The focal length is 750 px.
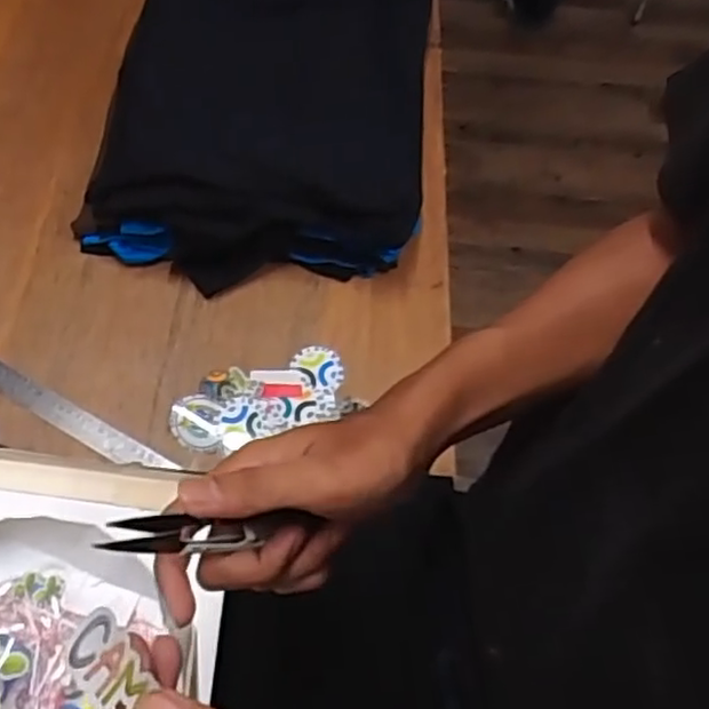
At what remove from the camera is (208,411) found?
765 mm

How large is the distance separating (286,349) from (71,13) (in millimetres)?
585

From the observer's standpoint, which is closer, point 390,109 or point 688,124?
point 688,124

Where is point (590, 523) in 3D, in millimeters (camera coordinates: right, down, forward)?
(112, 79, 398)

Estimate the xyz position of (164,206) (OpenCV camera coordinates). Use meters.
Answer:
(-0.200, -0.157, 0.750)

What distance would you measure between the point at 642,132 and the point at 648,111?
0.077 meters

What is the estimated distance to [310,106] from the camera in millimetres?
891

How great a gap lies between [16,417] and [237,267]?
280 millimetres

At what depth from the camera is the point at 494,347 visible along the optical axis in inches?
16.62

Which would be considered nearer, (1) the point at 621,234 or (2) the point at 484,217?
(1) the point at 621,234

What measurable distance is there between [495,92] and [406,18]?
1.156 meters

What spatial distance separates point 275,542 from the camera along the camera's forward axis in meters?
0.369

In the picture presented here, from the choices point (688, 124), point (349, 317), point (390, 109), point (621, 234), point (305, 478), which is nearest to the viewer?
point (305, 478)

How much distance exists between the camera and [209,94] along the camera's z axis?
0.874m

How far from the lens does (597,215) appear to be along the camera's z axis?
6.365ft

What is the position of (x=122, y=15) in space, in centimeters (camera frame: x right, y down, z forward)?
(-32.5, -47.9, 97.5)

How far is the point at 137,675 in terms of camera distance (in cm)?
26.3

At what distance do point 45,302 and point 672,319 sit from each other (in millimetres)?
645

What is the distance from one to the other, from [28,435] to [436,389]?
1.623 feet

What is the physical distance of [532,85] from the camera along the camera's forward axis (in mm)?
2120

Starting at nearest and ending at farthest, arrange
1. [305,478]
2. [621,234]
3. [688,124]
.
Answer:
[305,478] < [688,124] < [621,234]

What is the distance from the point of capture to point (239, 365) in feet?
2.657

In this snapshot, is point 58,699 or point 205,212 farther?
point 205,212
